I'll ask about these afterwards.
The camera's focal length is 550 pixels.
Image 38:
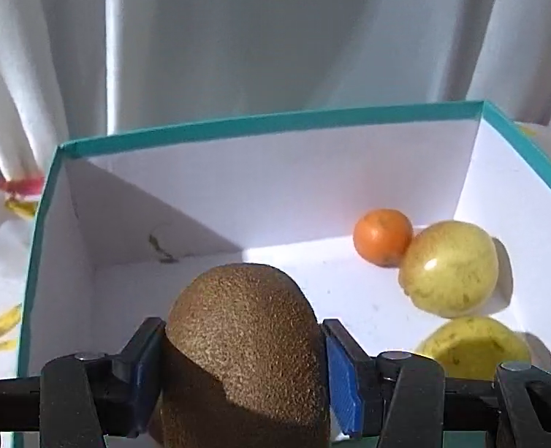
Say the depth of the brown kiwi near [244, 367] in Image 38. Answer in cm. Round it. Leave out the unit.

12

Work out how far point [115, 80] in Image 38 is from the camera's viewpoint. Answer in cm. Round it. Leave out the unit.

39

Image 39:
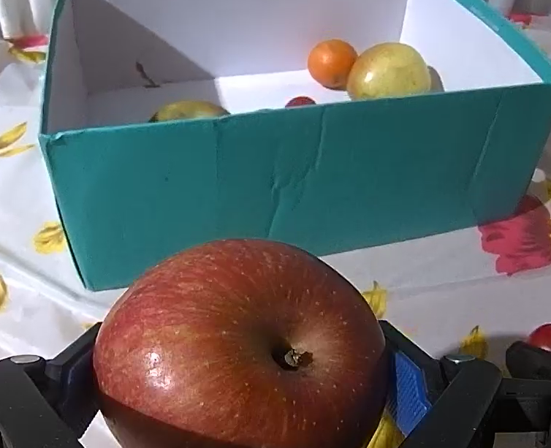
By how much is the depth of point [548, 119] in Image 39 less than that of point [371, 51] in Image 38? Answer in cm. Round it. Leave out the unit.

17

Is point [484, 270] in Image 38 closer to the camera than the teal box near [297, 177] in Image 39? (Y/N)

N

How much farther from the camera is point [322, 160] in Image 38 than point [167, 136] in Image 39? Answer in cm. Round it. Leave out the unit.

12

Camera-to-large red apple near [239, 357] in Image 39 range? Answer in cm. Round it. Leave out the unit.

10

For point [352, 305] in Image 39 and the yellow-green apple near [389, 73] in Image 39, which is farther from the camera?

yellow-green apple near [389, 73] in Image 39

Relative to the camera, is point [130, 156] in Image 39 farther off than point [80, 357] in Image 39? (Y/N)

Y

